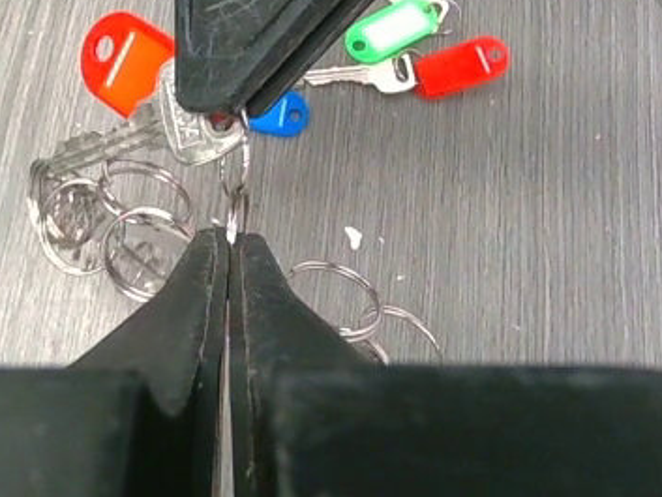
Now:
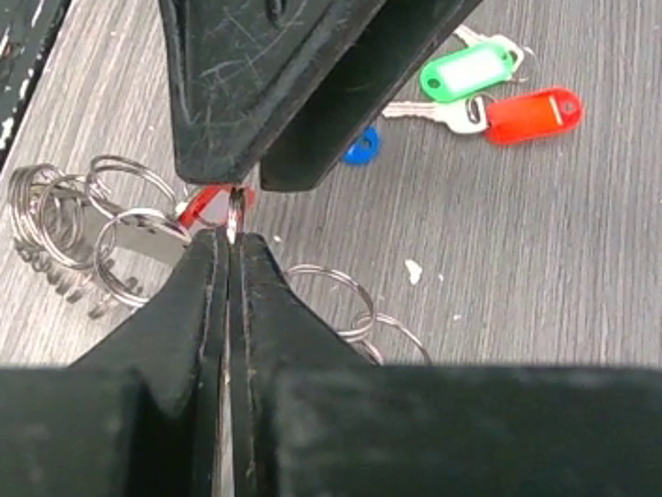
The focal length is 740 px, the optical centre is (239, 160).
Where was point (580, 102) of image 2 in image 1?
[507, 47]
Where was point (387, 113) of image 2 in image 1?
[314, 81]
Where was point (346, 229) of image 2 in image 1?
[282, 203]
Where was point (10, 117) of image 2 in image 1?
out of view
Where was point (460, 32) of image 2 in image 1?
out of view
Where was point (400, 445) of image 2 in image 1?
on the gripper
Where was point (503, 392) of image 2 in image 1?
on the gripper
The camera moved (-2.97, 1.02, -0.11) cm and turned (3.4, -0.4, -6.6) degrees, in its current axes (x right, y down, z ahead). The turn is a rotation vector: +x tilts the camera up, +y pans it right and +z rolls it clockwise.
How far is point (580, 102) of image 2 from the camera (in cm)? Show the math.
Match in image 1: (507, 47)
Lens distortion: small
With the camera's turn undone = (507, 47) rotated by (-3.4, 0.4, 6.6) degrees = (520, 123)
Disparity in x = 520 − 580 = -60 px
Pixels from centre = 520 − 239 = 281 px
Depth = (focal length × move right − pixels from centre × move ahead) ÷ disparity = (740 × (-2.97) − 281 × (-0.11)) ÷ (-60) = (-2197.8 − (-30.91)) ÷ (-60) = -2166.89 ÷ (-60) = 36.1 cm
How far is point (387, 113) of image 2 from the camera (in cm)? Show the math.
Match in image 1: (314, 81)
Lens distortion: small
With the camera's turn undone = (314, 81) rotated by (-3.4, 0.4, 6.6) degrees = (325, 134)
Disparity in x = 325 − 387 = -62 px
Pixels from centre = 325 − 239 = 86 px
Depth = (focal length × move right − pixels from centre × move ahead) ÷ disparity = (740 × (-2.97) − 86 × (-0.11)) ÷ (-62) = (-2197.8 − (-9.46)) ÷ (-62) = -2188.34 ÷ (-62) = 35.3 cm
